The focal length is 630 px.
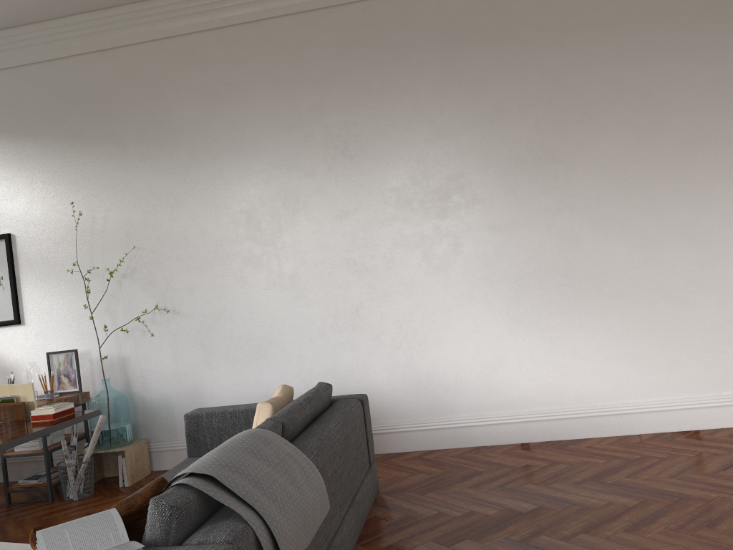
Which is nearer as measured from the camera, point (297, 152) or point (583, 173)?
point (583, 173)

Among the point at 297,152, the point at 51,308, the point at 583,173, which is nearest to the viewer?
the point at 583,173

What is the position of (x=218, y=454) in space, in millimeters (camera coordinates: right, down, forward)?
(-538, 602, 2308)

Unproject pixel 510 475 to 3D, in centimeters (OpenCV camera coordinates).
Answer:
(96, 123, 420)

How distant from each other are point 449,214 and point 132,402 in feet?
10.4

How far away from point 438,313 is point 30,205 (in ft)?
12.2

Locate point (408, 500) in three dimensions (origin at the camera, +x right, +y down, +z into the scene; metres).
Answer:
(0.26, 1.31, 3.93)

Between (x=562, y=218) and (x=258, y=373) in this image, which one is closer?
(x=562, y=218)

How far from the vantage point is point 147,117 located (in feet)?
17.8

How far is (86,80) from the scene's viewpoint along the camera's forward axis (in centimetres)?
552

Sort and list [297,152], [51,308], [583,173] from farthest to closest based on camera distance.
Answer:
[51,308], [297,152], [583,173]

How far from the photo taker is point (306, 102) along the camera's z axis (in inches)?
205

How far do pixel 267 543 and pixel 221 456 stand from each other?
39 cm

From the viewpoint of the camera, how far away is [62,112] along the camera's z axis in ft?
18.2

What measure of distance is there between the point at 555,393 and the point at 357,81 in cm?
294

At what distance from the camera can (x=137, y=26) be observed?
5.41 m

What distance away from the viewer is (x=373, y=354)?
5.16 meters

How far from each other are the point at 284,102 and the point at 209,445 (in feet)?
9.17

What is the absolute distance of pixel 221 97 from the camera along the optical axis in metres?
5.33

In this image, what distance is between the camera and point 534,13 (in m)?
4.92

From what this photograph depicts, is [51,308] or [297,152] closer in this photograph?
[297,152]

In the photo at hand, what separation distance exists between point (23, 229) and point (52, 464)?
6.79ft

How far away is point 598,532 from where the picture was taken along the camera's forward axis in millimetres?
3150
